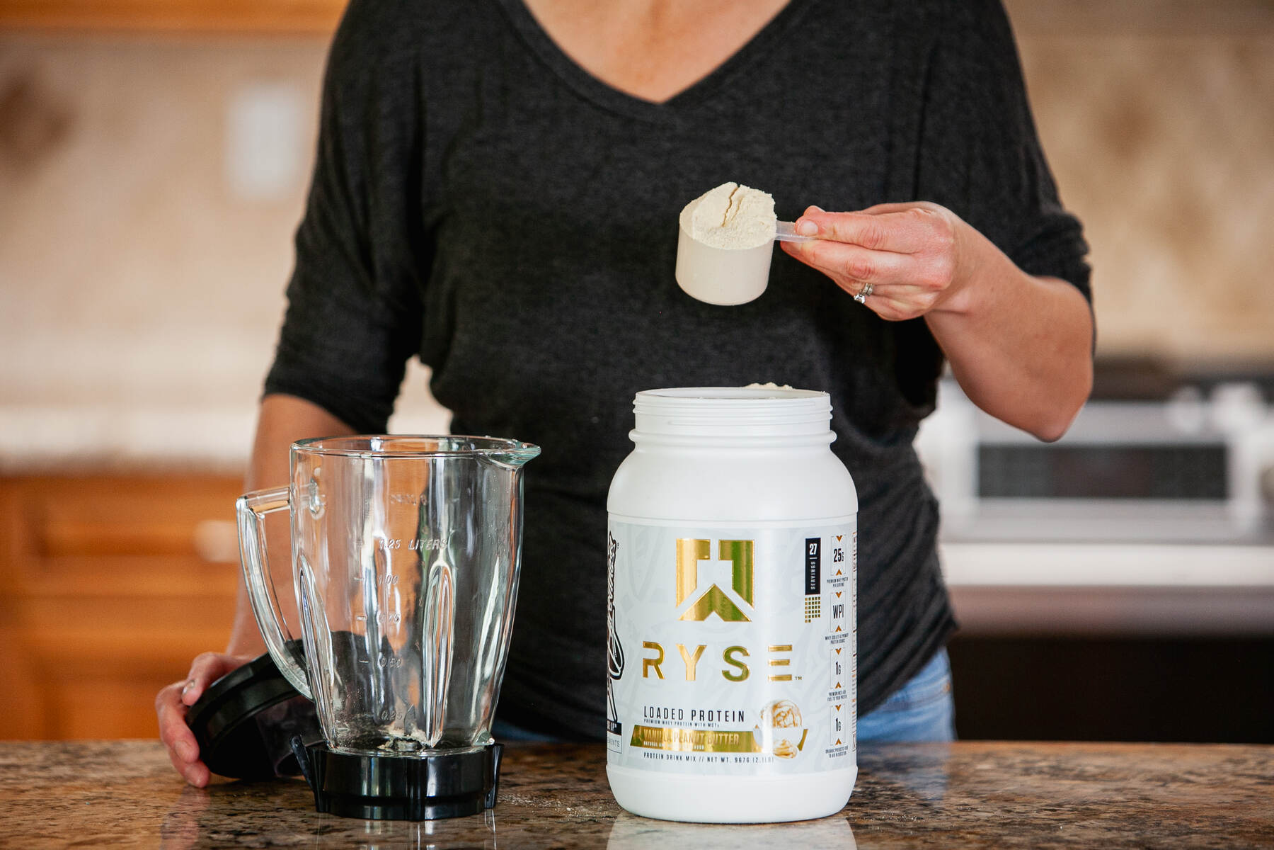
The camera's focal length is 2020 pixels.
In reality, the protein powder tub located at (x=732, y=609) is 14 cm wide.
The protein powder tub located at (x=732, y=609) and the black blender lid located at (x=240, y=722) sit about 33 cm from each other.
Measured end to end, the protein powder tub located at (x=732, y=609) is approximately 24 cm.
